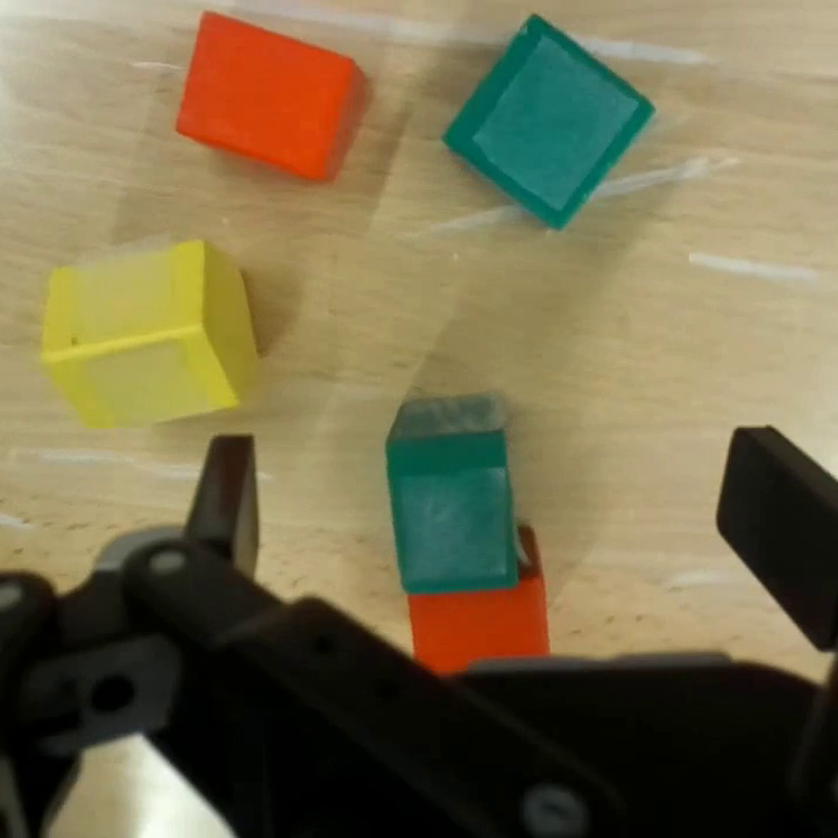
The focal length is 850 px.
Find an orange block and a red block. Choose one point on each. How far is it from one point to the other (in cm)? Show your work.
Orange block: at (269, 97), depth ≈ 20.3 cm
Red block: at (480, 622), depth ≈ 20.7 cm
Gap in the image plane ≈ 13.6 cm
Depth gap = 20.7 − 20.3 = 0.4 cm
Total distance = √(gap in the image plane² + depth gap²) = √(13.6² + 0.4²) = 13.6 cm
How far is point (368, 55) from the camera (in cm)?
22.4
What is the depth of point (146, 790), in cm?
26.8
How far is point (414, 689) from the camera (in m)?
0.081
